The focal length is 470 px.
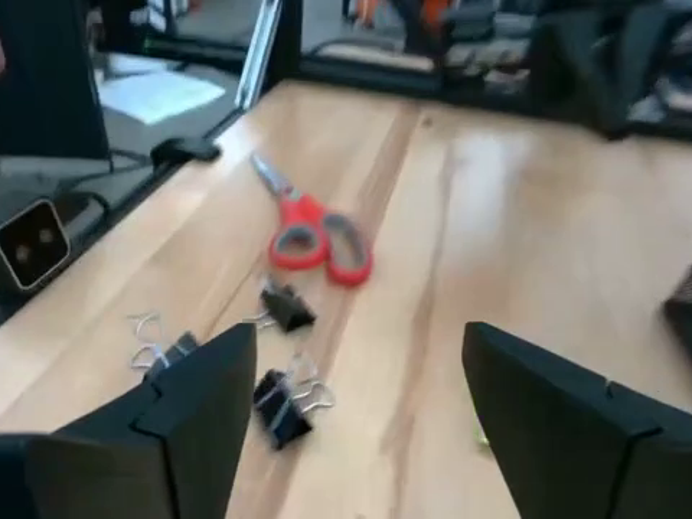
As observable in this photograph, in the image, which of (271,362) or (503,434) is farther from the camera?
(271,362)

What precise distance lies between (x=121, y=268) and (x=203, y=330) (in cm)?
8.3

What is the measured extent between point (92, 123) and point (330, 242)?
1.903 metres

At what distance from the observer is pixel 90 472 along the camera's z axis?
0.041 m

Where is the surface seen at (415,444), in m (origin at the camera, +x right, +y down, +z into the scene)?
(0.033, 0.088, 0.223)

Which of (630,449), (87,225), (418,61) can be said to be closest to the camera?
(630,449)

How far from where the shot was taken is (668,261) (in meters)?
0.358

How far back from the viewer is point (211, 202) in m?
0.367

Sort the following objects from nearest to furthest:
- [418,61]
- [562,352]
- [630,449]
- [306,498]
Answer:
[630,449]
[306,498]
[562,352]
[418,61]

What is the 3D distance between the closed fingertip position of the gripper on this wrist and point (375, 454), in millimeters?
130

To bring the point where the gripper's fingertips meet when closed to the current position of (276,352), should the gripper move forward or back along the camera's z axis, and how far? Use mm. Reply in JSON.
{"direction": "forward", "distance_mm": 148}

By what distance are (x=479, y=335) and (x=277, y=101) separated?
0.501 meters

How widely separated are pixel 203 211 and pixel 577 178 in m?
0.342

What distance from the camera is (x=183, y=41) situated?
63.5 cm

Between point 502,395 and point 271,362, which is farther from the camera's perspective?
point 271,362

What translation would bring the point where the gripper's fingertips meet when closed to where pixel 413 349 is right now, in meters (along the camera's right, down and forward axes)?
(0.034, 0.032, 0.159)

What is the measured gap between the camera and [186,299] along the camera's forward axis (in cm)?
28.2

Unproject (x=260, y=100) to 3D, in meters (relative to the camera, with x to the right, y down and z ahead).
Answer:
(-0.102, -0.188, 0.544)

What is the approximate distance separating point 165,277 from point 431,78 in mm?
435

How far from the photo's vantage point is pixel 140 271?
0.298m

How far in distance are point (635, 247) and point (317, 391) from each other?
27.8 centimetres

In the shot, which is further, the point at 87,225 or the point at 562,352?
the point at 87,225

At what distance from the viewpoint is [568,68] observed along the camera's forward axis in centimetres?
27.5

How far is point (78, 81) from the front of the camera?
68.26 inches

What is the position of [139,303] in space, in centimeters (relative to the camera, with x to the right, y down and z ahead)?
(-12.6, 2.7, 27.6)

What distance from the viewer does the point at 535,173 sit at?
45.0 centimetres

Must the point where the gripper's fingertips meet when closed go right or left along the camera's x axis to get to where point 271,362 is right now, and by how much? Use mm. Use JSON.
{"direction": "left", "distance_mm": 44}
